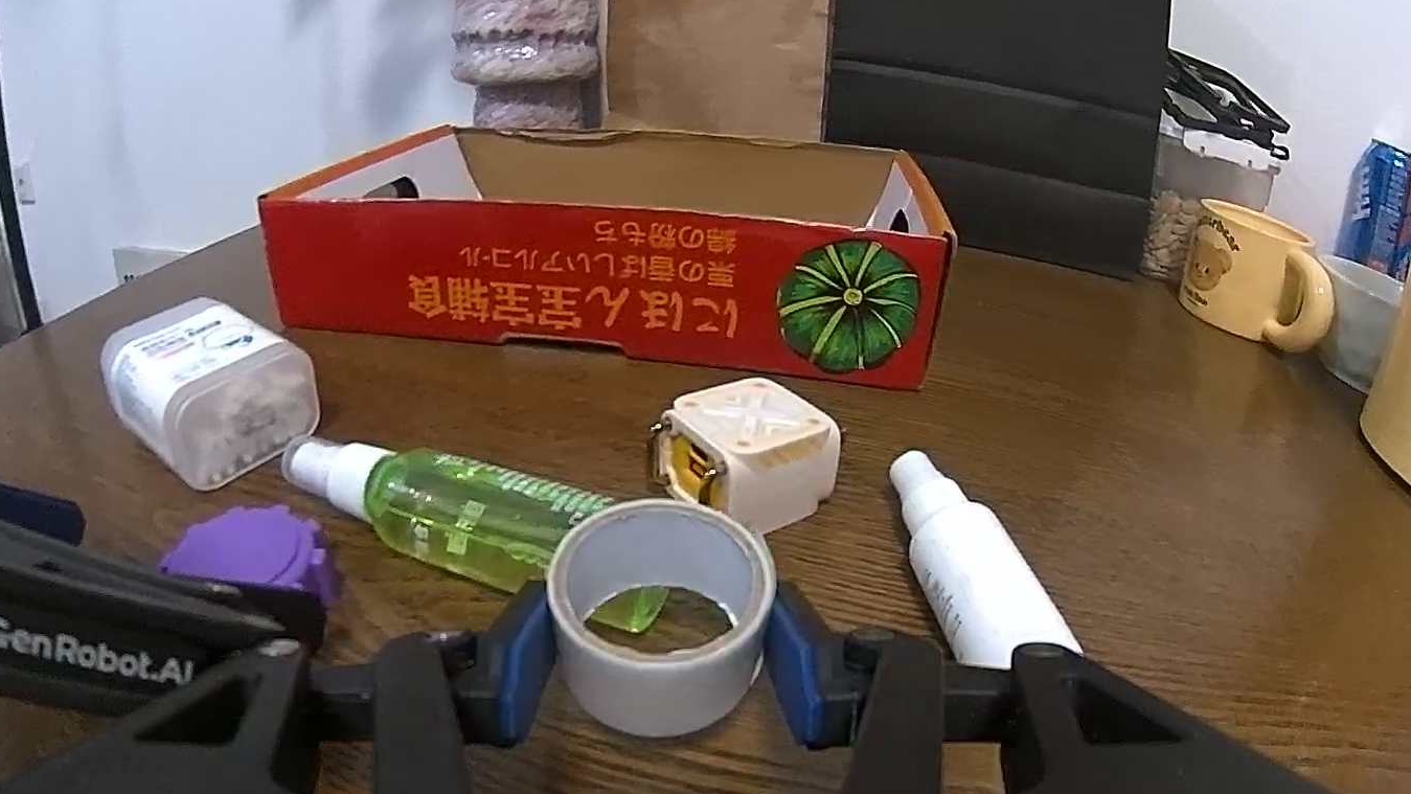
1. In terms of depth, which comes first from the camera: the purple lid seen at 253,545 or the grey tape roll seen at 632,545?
The grey tape roll
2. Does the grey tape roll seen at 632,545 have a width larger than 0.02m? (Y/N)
Y
